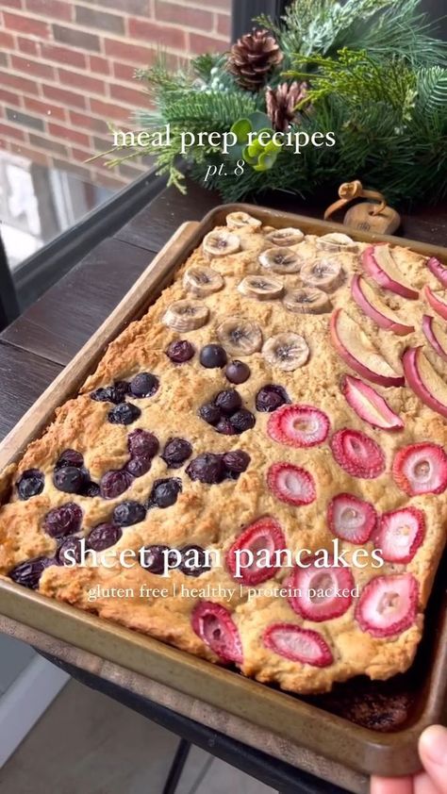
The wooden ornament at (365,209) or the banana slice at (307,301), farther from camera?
the wooden ornament
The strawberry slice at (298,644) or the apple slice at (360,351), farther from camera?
the apple slice
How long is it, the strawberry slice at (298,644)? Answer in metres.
0.042 m
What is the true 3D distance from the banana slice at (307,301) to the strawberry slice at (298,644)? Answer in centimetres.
26.3 cm
